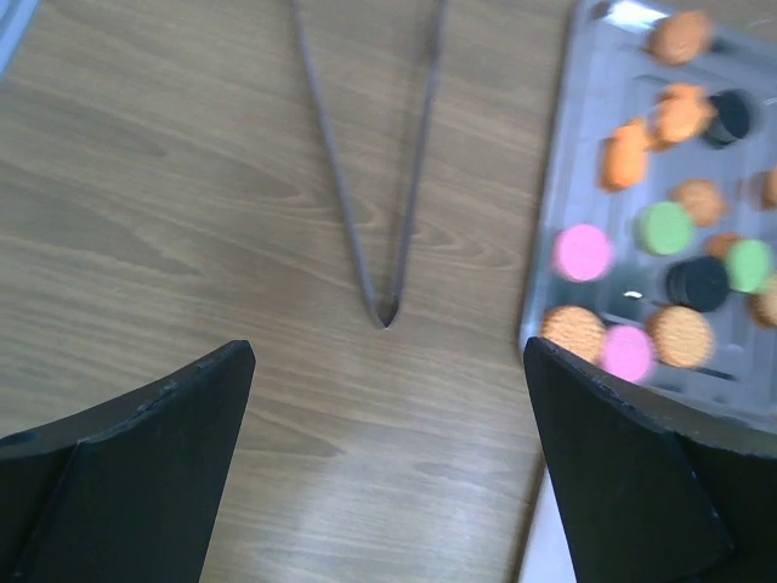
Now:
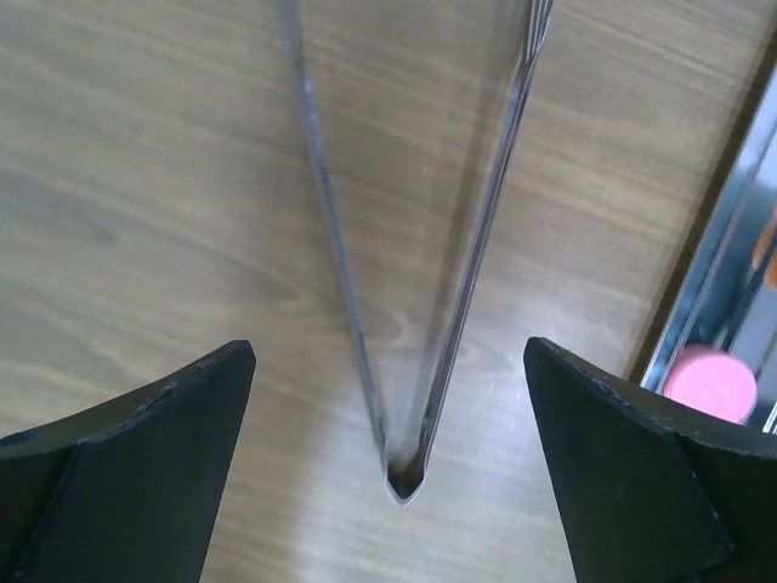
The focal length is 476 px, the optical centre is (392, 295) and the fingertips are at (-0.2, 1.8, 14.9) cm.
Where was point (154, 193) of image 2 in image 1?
[197, 124]
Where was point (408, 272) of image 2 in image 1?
[375, 175]
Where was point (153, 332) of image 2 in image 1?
[187, 220]
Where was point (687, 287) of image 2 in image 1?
[551, 180]
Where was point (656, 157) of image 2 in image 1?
[520, 108]
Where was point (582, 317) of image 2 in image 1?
[491, 204]
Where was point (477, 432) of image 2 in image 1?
[434, 291]
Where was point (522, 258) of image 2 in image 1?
[448, 166]
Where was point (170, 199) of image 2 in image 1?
[208, 128]
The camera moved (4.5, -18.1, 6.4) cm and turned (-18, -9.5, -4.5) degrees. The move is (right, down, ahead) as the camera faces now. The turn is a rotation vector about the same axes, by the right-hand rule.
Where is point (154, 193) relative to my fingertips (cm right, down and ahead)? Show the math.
Match in image 1: (197, 124)
Lens distortion: small
Corrected for the turn = (197, 124) rotated by (18, 9.5, 4.5) degrees = (279, -72)
Shift in y = -72 - 193 = -265 px
Pixels from centre = -72 - 295 = -367 px
Depth = (focal length * move down - pixels from centre * move ahead) / shift = (476 * (-18.1) - (-367) * 6.4) / (-265) = (-8615.6 - (-2348.8)) / (-265) = -6266.8 / (-265) = 23.6 cm
Right of the camera ≈ -11.9 cm
Down from the camera ≈ -5.1 cm
Offset = (right, down, depth) - fingertips = (-11.9, -5.1, 23.6) - (-0.2, 1.8, 14.9) = (-11.7, -6.9, 8.7) cm
Between the fingers? no
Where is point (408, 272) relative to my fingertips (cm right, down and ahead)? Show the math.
Match in image 1: (375, 175)
Lens distortion: small
Corrected for the turn = (375, 175) rotated by (18, 9.5, 4.5) degrees = (476, -4)
Shift in y = -4 - 272 = -276 px
Pixels from centre = -4 - 295 = -299 px
Depth = (focal length * move down - pixels from centre * move ahead) / shift = (476 * (-18.1) - (-299) * 6.4) / (-276) = (-8615.6 - (-1913.6)) / (-276) = -6702 / (-276) = 24.3 cm
Right of the camera = (x - centre x) * depth / focal length = (408 - 392) * 24.3 / 476 = 0.8 cm
Down from the camera = (y - centre y) * depth / focal length = (272 - 295) * 24.3 / 476 = -1.2 cm
Offset = (right, down, depth) - fingertips = (0.8, -1.2, 24.3) - (-0.2, 1.8, 14.9) = (1.0, -3.0, 9.4) cm
Between the fingers? no
